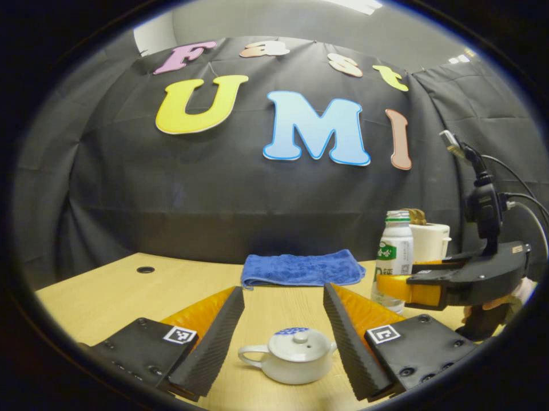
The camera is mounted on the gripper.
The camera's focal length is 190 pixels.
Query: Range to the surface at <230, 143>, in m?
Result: The depth is 0.568 m.
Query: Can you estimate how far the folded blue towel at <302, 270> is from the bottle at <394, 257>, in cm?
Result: Estimated: 32.3 cm.
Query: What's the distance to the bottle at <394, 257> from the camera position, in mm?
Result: Depth: 195 mm.
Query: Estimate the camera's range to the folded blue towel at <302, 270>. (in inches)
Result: 18.8 in, roughly.
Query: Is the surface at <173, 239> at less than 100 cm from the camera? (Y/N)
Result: Y
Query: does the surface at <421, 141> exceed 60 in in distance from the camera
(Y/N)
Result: N
